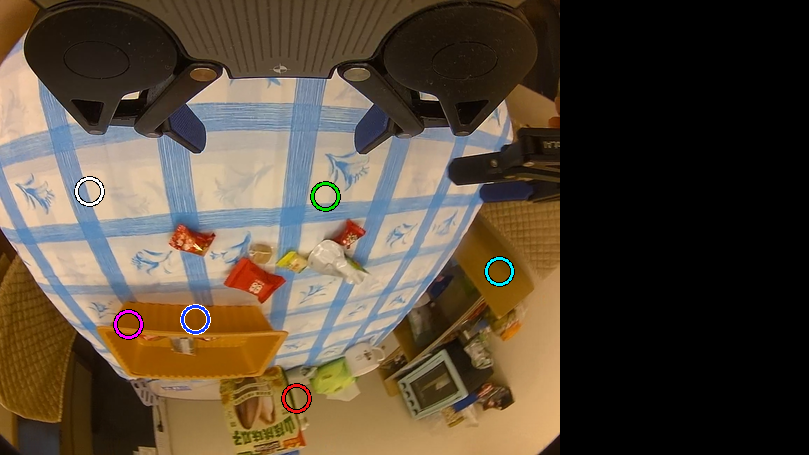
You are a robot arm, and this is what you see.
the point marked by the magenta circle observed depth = 0.292 m
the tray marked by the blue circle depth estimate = 0.340 m
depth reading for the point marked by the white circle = 0.218 m
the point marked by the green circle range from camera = 0.295 m
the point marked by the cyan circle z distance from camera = 0.786 m
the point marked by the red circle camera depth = 0.743 m
